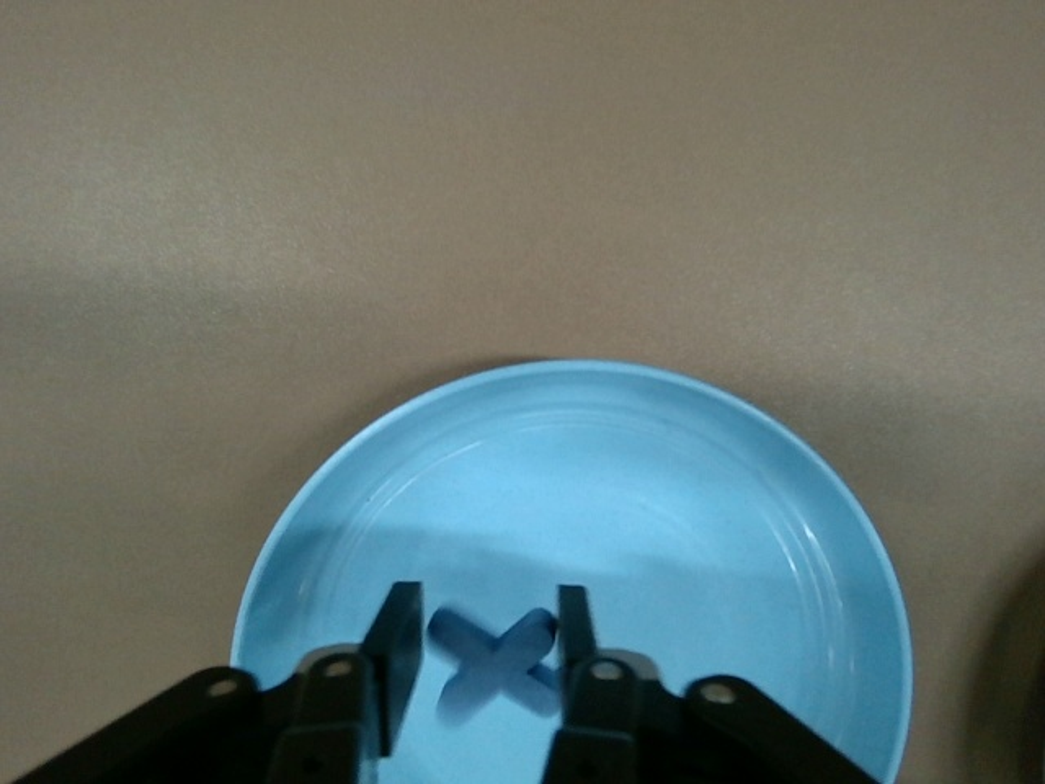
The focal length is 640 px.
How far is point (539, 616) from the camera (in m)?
0.16
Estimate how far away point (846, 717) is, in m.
0.17
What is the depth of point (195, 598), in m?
0.19
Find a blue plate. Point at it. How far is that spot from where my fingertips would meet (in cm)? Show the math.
Where the fingertips would meet: at (487, 638), depth: about 16.4 cm
Blue plate: at (632, 482), depth: about 17.5 cm
Forward = object depth - fingertip depth = 17.5 - 16.4 = 1.1 cm
Right of the fingertips: about 3.9 cm
Down from the fingertips: about -3.9 cm
Distance = sqrt(forward^2 + right^2 + down^2) = sqrt(1.1^2 + 3.9^2 + (-3.9)^2) = 5.6 cm
